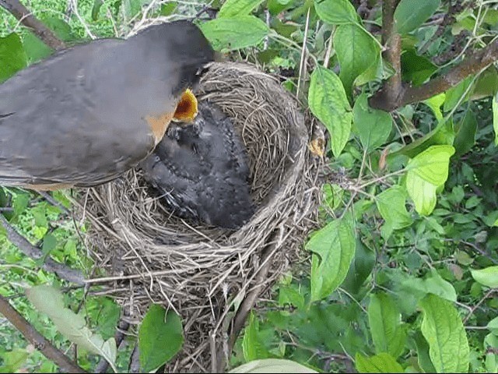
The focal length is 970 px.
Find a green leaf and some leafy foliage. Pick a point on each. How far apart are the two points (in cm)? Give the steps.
Green leaf: pixel (331, 107), depth ≈ 61.0 cm
Leafy foliage: pixel (159, 337), depth ≈ 56.3 cm
Offset across the image ≈ 17.2 cm
Depth offset = 61.0 − 56.3 = 4.7 cm
Distance = √(offset across the image² + depth offset²) = √(17.2² + 4.7²) = 17.8 cm
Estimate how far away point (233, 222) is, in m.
0.821
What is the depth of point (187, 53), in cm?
76.4
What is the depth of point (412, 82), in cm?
67.7
